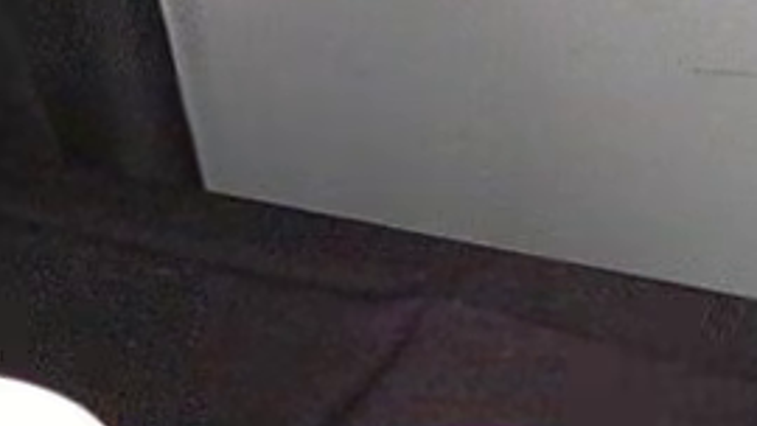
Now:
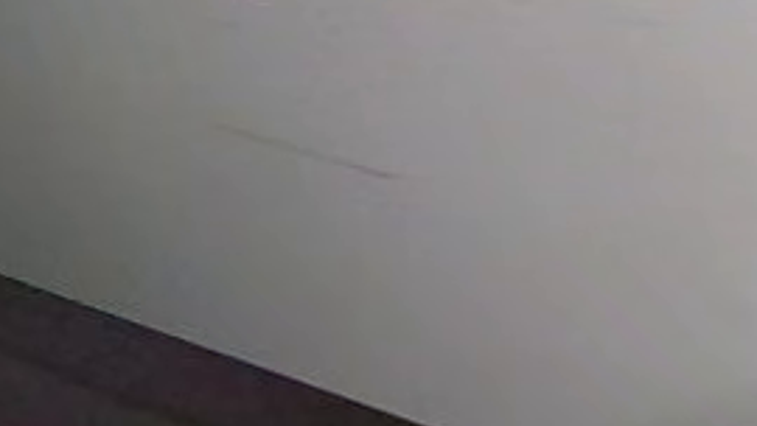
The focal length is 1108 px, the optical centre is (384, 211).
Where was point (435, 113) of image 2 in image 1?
out of view
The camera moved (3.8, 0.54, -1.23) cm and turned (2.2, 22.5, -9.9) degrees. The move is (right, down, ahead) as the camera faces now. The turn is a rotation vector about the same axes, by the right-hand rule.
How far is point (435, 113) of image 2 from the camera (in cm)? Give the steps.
Match in image 1: out of view, so can't triangulate
Depth ~ 64.3 cm
